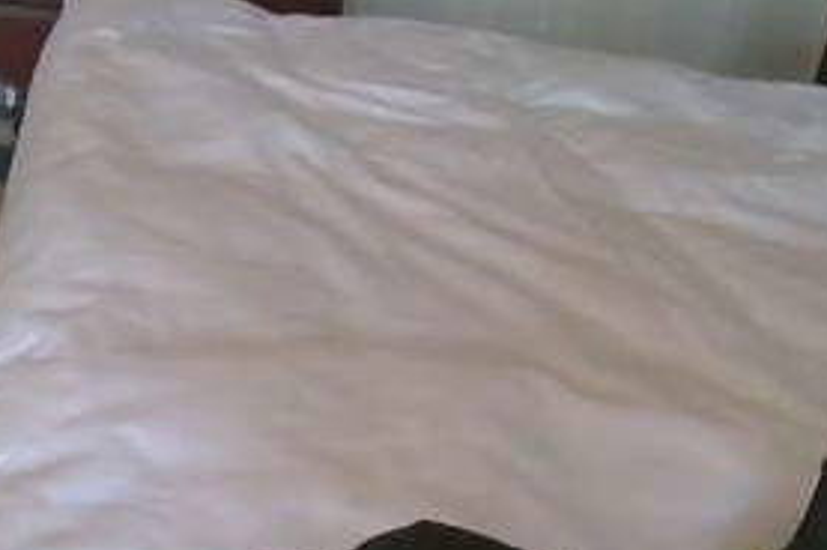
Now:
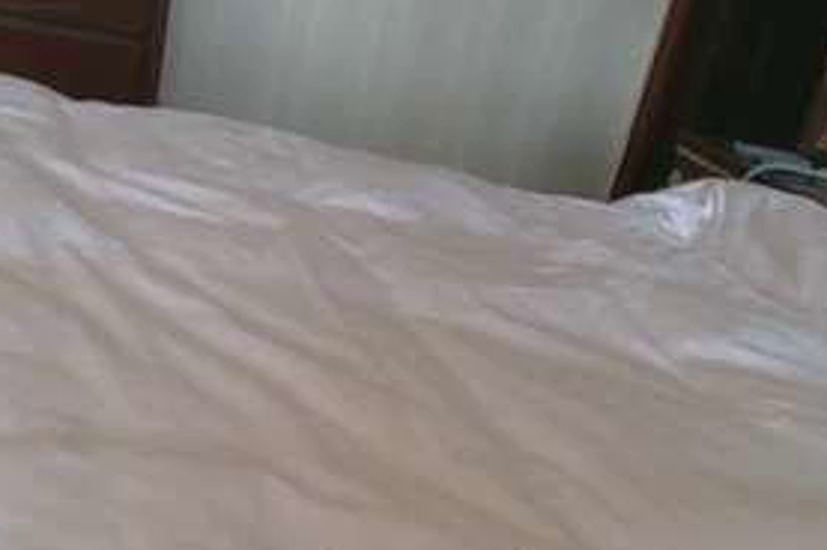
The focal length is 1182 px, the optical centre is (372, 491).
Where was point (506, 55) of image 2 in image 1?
out of view
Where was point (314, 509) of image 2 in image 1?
[583, 405]
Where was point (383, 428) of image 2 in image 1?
[638, 324]
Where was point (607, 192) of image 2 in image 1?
[815, 78]
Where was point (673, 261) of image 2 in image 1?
out of view
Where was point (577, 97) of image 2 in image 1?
out of view
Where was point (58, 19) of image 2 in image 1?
out of view
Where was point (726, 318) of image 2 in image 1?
out of view
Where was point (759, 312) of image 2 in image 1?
out of view
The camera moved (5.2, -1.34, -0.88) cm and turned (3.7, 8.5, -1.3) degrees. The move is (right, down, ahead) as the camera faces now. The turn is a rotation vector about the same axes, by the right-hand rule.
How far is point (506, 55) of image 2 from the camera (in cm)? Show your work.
In image 1: out of view, so can't triangulate
Depth by eye ≈ 358.5 cm
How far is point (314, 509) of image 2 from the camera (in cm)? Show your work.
In image 1: (583, 405)
Lens distortion: small
Corrected for the turn = (583, 405) rotated by (-3.7, -8.5, 1.3) degrees = (406, 485)
Disparity in x = 406 - 314 = 92 px
Pixels from centre = 406 - 372 = 34 px
Depth = (focal length · move right - pixels from centre · move ahead) / disparity = (1182 · 5.2 - 34 · (-0.88)) / 92 = (6146.4 - (-29.92)) / 92 = 6176.32 / 92 = 67.1 cm
